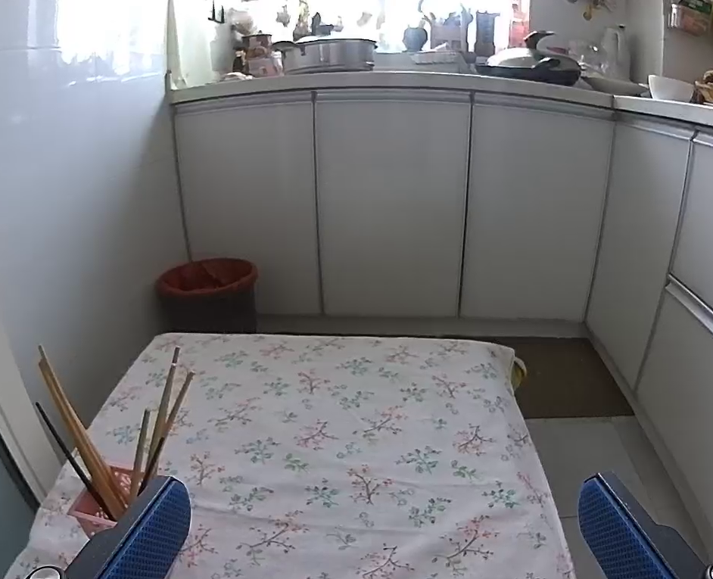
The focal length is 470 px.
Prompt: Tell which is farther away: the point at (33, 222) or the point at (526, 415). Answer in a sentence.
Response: Of the point at (33, 222) and the point at (526, 415), the one with the larger depth is the point at (526, 415).

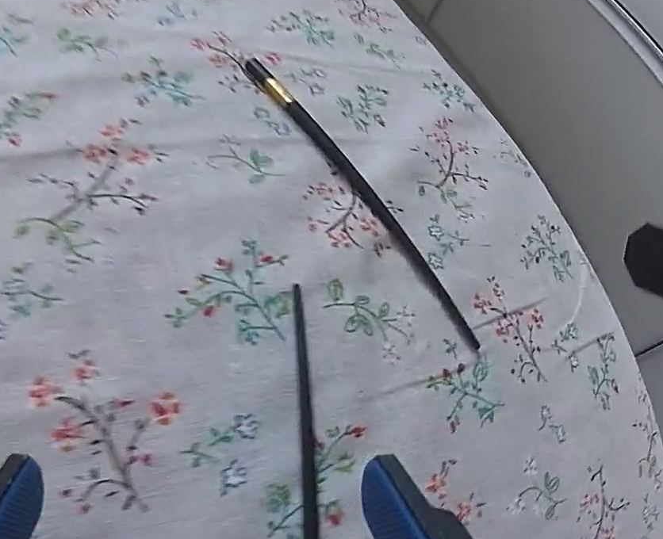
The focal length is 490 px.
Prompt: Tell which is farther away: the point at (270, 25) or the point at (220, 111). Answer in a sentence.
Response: Of the point at (270, 25) and the point at (220, 111), the one with the larger depth is the point at (270, 25).

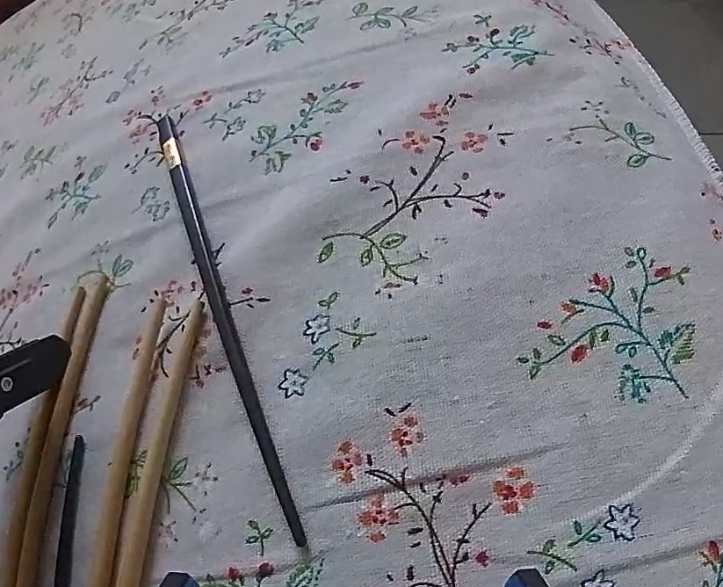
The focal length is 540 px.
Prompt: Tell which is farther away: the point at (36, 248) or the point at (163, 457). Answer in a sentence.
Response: Of the point at (36, 248) and the point at (163, 457), the one with the larger depth is the point at (36, 248).

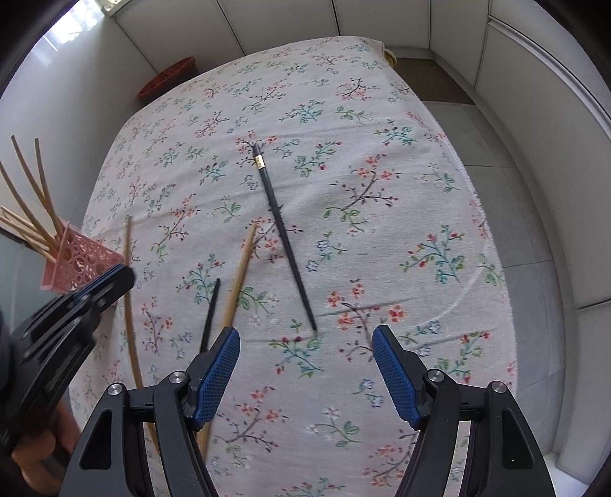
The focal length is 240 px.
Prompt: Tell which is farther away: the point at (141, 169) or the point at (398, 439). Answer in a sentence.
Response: Of the point at (141, 169) and the point at (398, 439), the one with the larger depth is the point at (141, 169).

